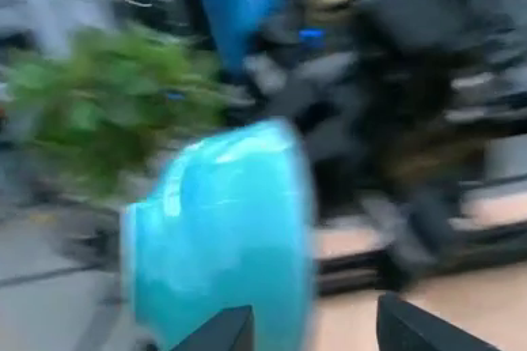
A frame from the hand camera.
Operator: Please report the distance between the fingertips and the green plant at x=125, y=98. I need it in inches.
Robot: 13.0 inches
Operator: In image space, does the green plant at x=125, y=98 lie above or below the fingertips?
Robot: Above
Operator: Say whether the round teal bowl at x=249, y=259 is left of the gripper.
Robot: Yes
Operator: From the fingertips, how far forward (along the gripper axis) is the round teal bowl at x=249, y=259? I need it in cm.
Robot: 3.1 centimeters
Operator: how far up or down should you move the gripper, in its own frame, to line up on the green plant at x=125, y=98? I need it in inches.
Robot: 1.4 inches up
